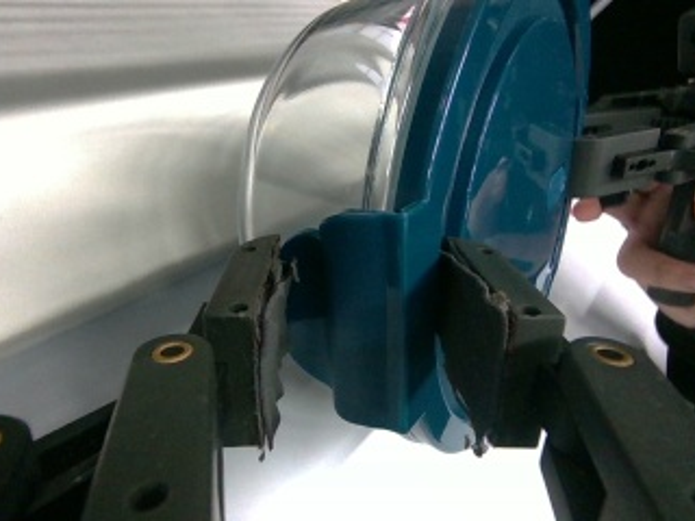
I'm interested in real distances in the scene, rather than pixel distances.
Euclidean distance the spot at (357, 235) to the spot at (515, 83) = 77 millimetres
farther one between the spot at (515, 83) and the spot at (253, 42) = the spot at (253, 42)
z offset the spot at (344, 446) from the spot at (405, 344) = 92 millimetres
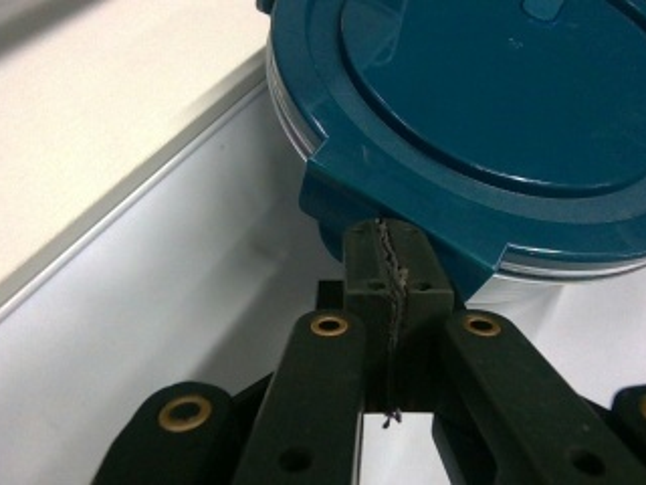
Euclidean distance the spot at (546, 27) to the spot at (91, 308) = 169 millimetres
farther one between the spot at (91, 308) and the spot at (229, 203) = the spot at (229, 203)
